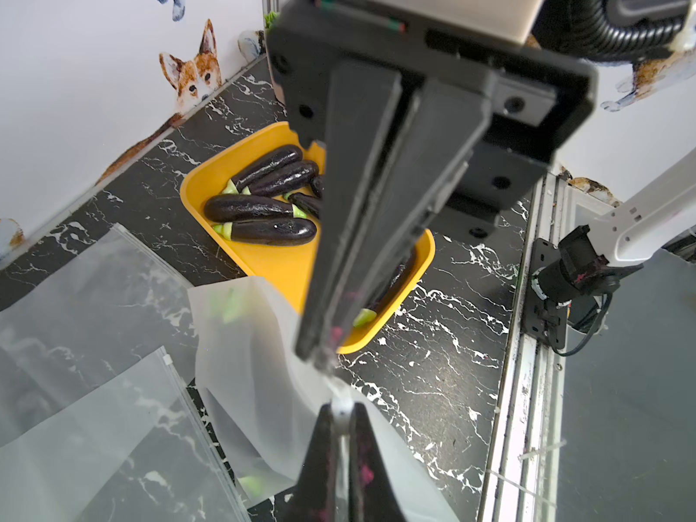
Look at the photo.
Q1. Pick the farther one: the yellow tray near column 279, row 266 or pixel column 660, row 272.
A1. pixel column 660, row 272

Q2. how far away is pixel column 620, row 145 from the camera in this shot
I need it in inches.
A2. 23.1 in

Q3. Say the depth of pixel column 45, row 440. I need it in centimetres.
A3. 32.4 cm

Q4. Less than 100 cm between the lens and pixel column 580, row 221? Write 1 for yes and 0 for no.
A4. 1

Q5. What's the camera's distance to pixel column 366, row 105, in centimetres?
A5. 7.8 cm

